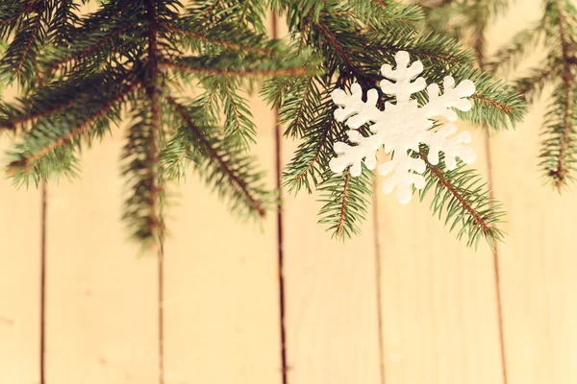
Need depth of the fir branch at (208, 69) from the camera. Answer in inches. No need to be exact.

Approximately 18 inches

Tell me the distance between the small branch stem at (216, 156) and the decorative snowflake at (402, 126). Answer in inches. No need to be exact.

Approximately 6 inches

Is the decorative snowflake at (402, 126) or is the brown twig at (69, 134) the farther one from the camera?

The decorative snowflake

